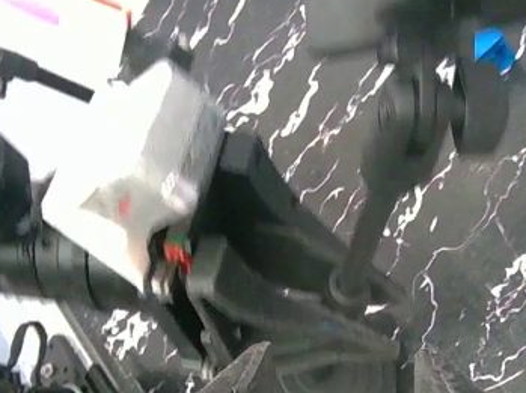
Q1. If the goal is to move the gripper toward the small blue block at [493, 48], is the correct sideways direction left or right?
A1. right

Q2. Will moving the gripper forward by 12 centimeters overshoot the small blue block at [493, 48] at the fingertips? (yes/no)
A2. no

